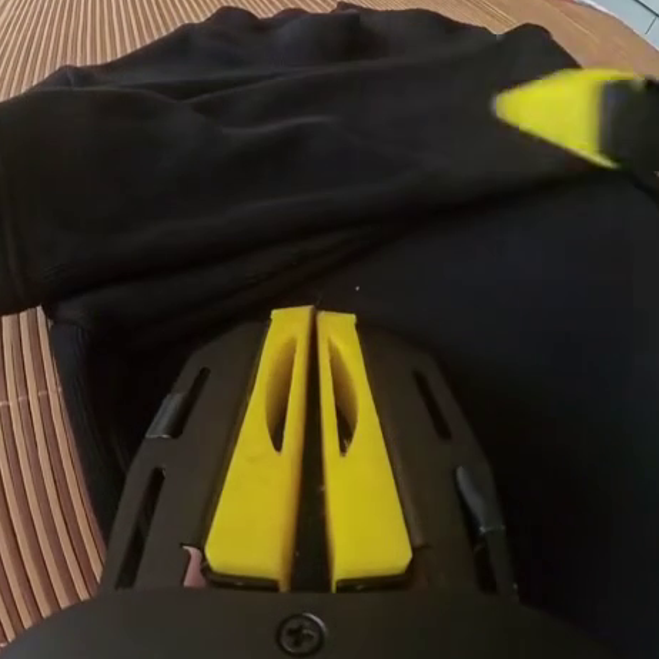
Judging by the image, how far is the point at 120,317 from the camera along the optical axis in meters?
0.158

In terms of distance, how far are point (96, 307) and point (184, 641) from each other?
14.4 cm

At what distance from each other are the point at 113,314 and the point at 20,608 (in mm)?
138

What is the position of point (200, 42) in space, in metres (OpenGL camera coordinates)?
(-0.114, 0.254, -0.290)

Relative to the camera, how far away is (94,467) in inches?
5.47

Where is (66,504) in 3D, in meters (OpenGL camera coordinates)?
(-0.115, -0.077, -0.144)

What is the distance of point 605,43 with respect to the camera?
645 mm

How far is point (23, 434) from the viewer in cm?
15.0

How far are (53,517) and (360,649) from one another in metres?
0.161

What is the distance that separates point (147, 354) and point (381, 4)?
1.894ft

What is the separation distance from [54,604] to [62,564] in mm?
19

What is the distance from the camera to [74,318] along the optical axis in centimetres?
14.7

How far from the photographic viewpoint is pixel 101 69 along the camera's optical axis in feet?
0.824

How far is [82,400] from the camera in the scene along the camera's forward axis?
0.142 meters

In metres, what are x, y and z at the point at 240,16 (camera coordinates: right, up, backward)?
(-0.088, 0.313, -0.322)

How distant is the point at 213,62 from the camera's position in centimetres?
28.8

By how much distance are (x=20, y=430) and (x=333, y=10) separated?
557 millimetres

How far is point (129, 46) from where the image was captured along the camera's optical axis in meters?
0.305
